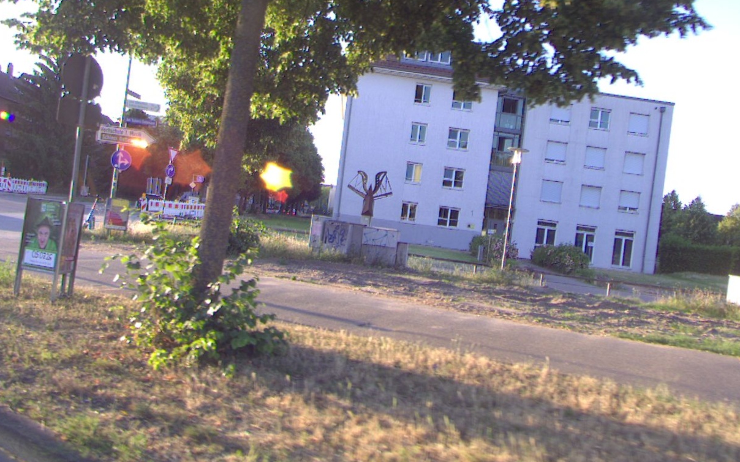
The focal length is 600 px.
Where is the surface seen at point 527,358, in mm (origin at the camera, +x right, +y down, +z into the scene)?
(2000, 1556, 7644)

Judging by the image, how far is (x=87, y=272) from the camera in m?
11.3

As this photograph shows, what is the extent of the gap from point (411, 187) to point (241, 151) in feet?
120

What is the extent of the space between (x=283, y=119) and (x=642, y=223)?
1573 inches

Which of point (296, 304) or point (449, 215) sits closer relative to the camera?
point (296, 304)

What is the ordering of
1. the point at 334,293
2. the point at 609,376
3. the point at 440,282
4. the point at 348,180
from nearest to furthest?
the point at 609,376
the point at 334,293
the point at 440,282
the point at 348,180

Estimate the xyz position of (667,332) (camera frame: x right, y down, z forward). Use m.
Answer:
(5.96, 1.96, 12.01)

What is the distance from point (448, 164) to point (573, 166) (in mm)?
8998

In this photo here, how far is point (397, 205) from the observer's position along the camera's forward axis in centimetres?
4259

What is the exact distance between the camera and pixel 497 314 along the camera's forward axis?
453 inches

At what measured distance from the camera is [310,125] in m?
9.37

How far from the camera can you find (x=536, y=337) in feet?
31.2

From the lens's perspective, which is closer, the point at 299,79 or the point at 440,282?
the point at 299,79

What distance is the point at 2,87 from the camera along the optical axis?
6889 centimetres

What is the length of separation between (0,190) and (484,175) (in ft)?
122

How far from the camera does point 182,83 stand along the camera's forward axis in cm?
1519

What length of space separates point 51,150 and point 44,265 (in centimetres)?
6086

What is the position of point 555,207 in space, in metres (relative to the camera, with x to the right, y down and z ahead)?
(13.32, -1.64, 43.00)

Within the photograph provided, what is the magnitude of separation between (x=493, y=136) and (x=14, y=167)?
4967cm

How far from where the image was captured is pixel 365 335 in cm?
827

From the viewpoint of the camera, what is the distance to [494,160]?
142 ft

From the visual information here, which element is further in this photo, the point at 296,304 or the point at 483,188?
the point at 483,188

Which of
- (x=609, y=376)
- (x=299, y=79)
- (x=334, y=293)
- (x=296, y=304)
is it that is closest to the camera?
(x=609, y=376)
